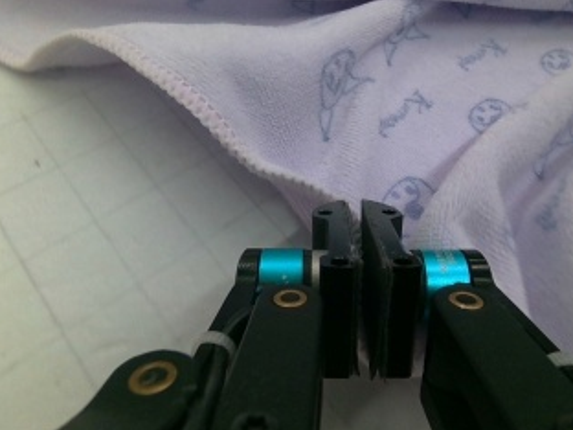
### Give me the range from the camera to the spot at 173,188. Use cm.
12.4 cm

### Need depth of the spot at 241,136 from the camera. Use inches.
4.1 in

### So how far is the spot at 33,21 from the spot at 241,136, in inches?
4.4 in

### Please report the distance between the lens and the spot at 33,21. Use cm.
15.6 cm

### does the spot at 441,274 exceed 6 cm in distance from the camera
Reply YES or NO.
YES

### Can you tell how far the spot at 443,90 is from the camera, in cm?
14.5 cm

